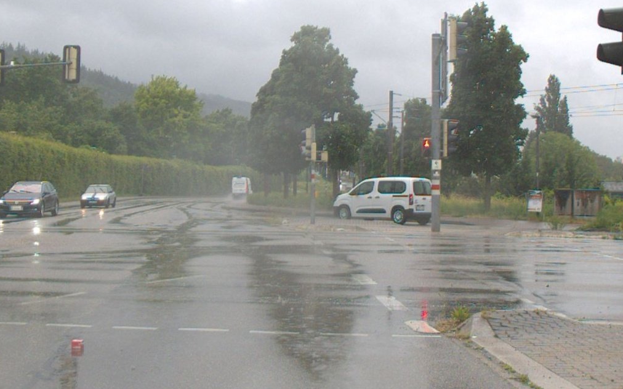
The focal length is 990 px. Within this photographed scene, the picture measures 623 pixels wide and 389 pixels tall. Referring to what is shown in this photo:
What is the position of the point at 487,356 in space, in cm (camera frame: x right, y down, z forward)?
(154, 135, 886)

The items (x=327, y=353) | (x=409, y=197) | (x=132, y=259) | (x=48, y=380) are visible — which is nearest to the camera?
(x=48, y=380)

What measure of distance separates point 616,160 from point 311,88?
45307 millimetres

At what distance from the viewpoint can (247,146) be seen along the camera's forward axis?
248 ft

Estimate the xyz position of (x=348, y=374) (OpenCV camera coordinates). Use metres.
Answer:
(0.29, 1.36, 7.98)

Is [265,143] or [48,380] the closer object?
[48,380]

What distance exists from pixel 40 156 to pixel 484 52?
32550 millimetres

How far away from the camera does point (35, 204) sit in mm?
40948

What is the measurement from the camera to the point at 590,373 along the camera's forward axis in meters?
7.87

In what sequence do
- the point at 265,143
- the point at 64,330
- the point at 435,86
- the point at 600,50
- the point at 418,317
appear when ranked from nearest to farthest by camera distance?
the point at 600,50, the point at 64,330, the point at 418,317, the point at 435,86, the point at 265,143

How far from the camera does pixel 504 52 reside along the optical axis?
4495 centimetres

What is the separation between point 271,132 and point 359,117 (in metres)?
4.73

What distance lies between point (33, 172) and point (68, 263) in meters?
48.7

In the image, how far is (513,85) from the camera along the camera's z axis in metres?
45.9

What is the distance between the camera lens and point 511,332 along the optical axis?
987 cm

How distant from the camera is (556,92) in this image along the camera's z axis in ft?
26.2

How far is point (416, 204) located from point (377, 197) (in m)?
1.92

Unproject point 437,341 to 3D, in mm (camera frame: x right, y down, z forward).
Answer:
(1185, 1319, 9496)

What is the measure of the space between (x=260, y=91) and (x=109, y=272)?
162 feet

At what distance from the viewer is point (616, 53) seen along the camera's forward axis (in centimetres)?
791

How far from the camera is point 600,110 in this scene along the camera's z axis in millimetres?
7948

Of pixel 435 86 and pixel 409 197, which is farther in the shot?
pixel 409 197

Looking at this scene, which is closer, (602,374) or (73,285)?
(602,374)
